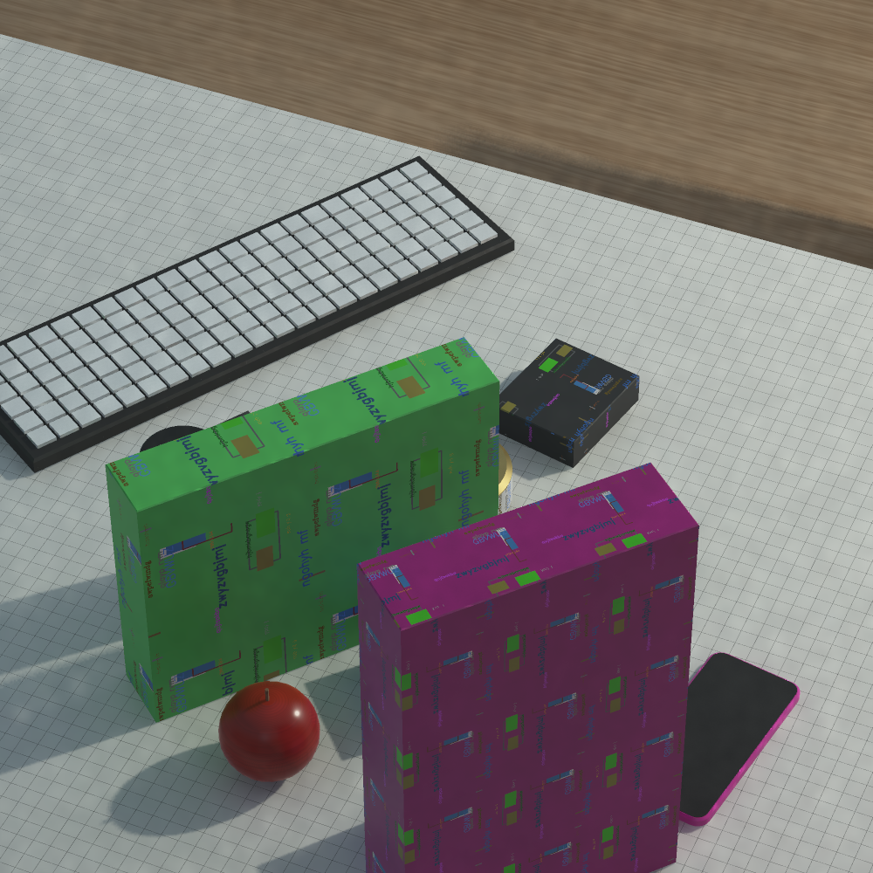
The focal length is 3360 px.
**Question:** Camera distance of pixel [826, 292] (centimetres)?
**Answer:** approx. 260 centimetres

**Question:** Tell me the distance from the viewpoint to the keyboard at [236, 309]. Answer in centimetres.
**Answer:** approx. 257 centimetres

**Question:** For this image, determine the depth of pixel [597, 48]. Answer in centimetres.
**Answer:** approx. 404 centimetres

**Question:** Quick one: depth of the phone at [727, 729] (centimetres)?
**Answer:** approx. 226 centimetres

